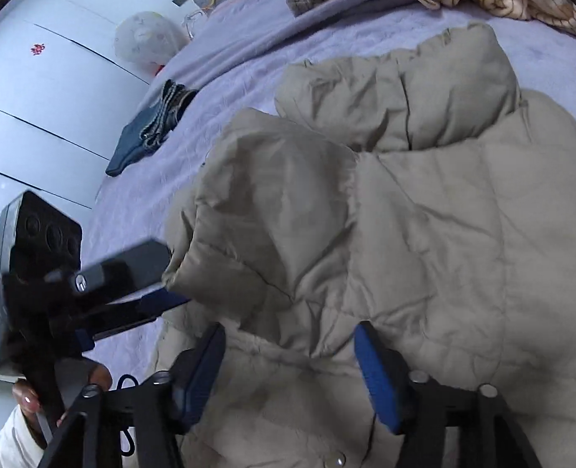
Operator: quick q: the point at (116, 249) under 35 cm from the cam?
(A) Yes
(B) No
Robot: B
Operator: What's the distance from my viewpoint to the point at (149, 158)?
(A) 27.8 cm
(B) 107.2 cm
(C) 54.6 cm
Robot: C
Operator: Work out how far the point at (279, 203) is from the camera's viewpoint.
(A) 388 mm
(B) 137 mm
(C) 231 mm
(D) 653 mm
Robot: B
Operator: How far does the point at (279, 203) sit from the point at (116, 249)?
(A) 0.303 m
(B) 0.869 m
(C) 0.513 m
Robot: C
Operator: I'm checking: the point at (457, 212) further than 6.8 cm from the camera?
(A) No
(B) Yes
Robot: B
